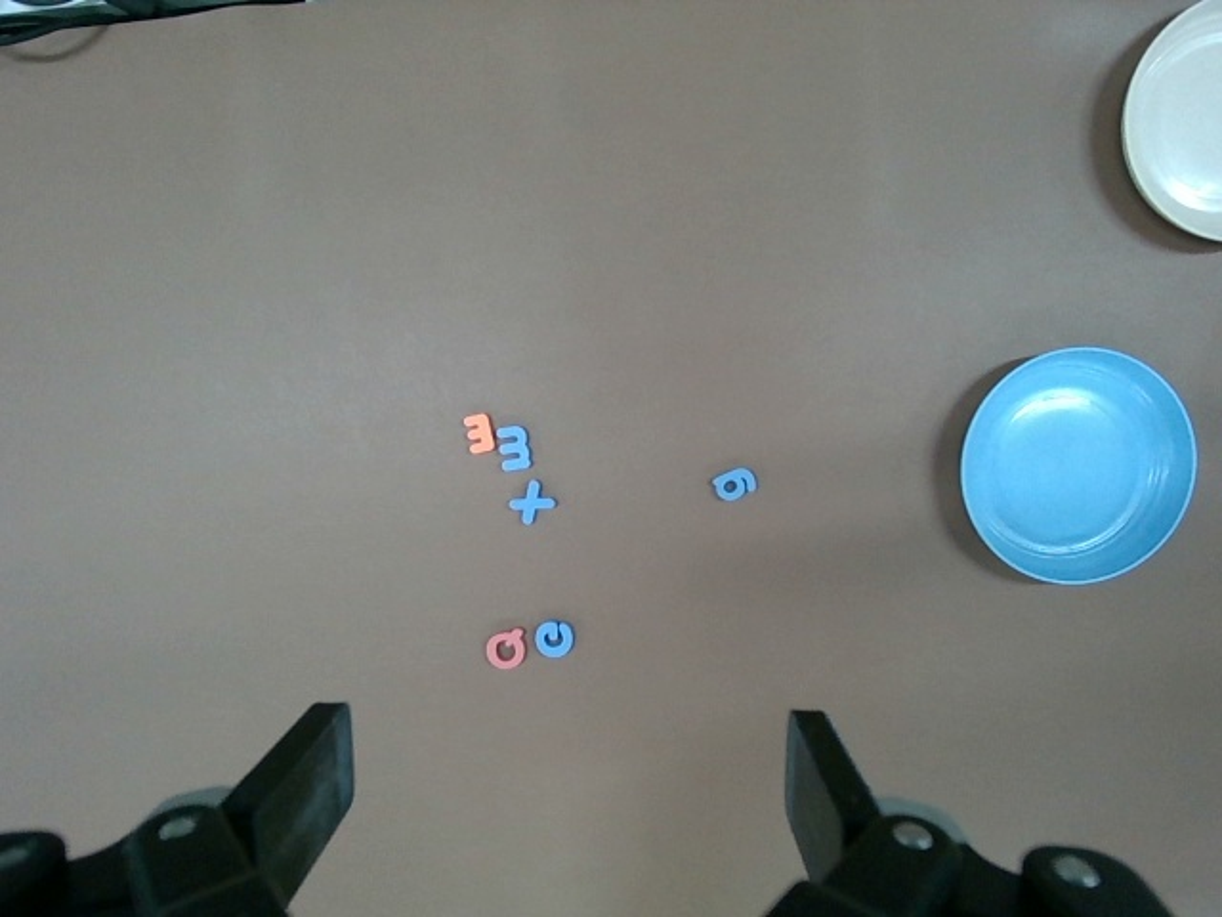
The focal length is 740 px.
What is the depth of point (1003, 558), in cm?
61.1
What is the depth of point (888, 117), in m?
0.613
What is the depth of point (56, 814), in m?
0.654
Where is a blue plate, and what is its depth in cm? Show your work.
Position in the image: (1079, 447)
Edges: (1078, 348), (1078, 583)
Apparent size = 583 - 348 = 235 px
Physical size ≈ 19.7 cm
Distance from the camera = focal length * physical size / apparent size = 740 * 19.7 / 235 = 62.0 cm
